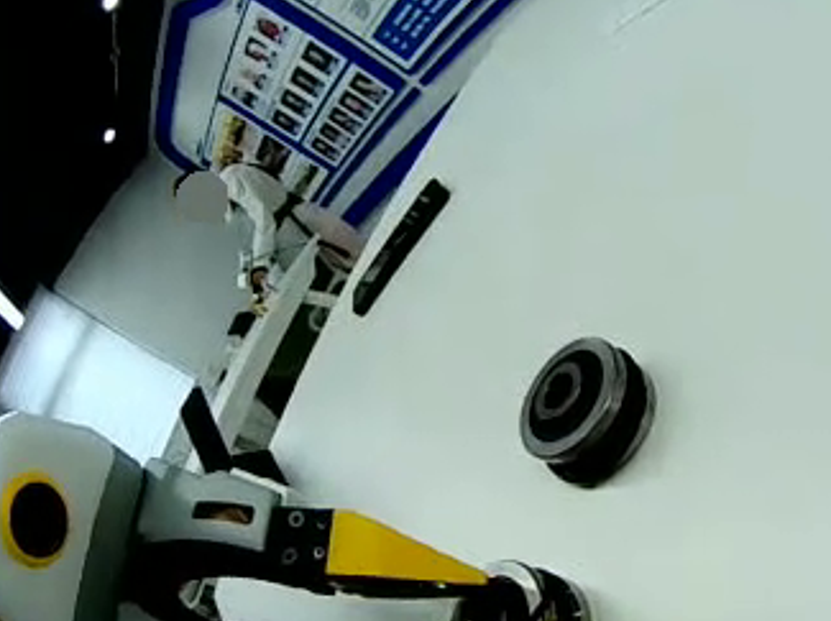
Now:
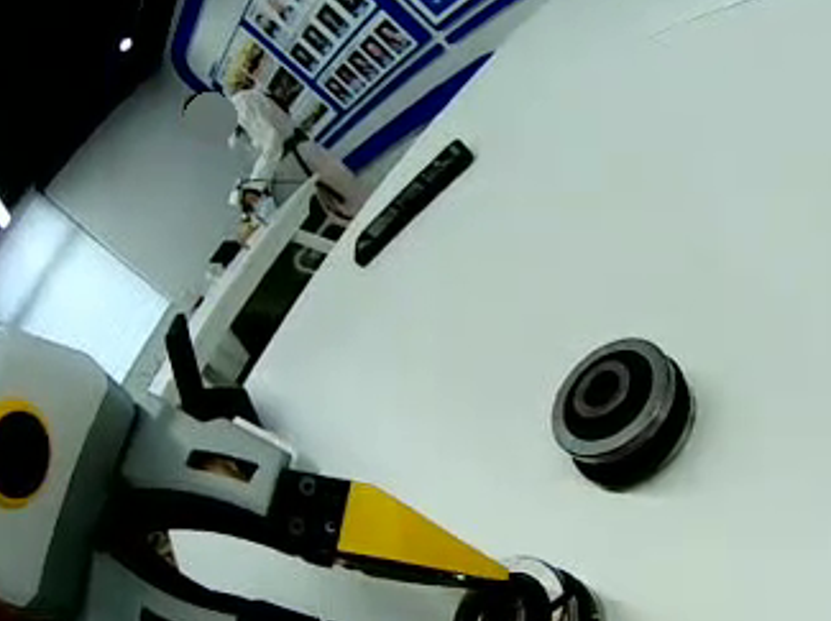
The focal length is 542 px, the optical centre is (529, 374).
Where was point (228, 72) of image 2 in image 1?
[215, 148]
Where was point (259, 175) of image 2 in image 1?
[259, 250]
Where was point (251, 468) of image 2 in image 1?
[249, 512]
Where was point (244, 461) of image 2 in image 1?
[241, 505]
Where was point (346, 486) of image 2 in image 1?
[330, 514]
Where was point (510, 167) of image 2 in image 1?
[482, 195]
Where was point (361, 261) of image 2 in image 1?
[360, 310]
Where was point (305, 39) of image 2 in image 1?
[284, 104]
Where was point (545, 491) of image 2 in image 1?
[523, 497]
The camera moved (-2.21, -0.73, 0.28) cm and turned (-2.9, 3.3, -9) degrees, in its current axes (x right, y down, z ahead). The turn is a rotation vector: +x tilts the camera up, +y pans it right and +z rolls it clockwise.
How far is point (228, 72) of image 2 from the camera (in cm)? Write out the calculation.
In image 1: (215, 148)
Lens distortion: too large to triangulate
Estimated depth ≈ 290.8 cm
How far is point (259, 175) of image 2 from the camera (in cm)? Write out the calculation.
In image 1: (259, 250)
Lens distortion: too large to triangulate
Estimated depth ≈ 187.3 cm
